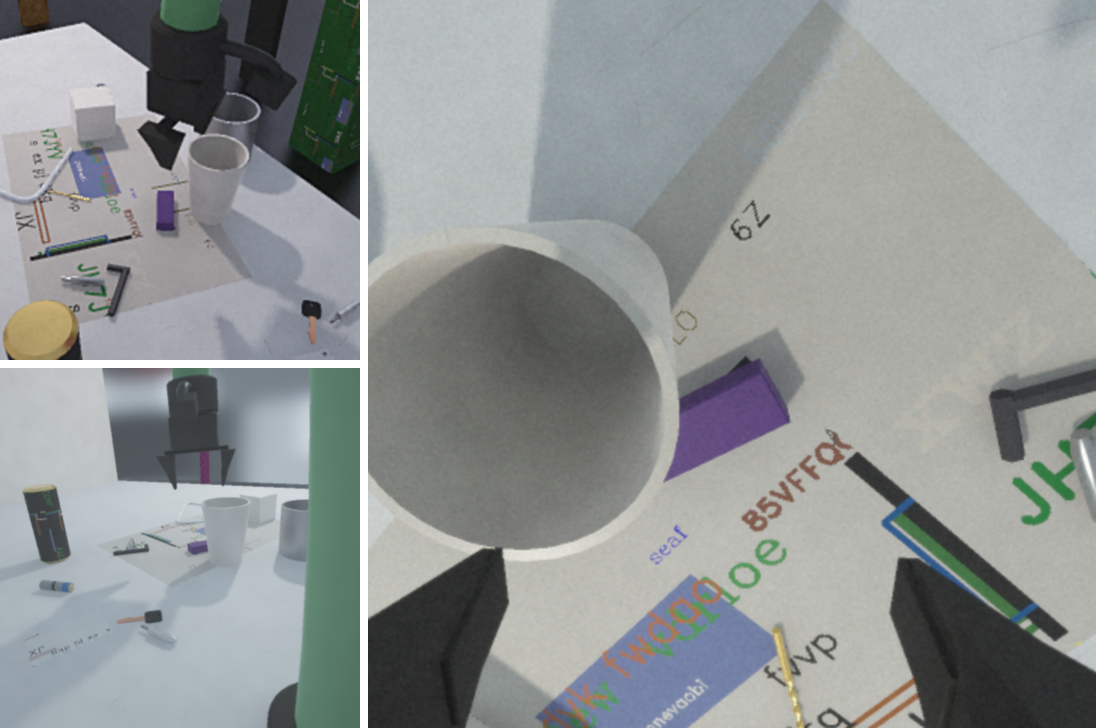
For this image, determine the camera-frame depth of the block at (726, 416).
22.3 centimeters, roughly.
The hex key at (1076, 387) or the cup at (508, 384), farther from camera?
The hex key.
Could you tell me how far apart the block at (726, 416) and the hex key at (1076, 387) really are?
That's roughly 12.1 centimeters.
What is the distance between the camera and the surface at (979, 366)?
It's roughly 23.2 centimeters from the lens.
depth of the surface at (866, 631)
About 27.3 centimeters from the camera.
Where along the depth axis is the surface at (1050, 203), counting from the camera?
Maybe 21.3 centimeters.
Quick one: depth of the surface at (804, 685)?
I'd estimate 28.4 centimeters.
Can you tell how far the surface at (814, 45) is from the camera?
Close to 19.6 centimeters.
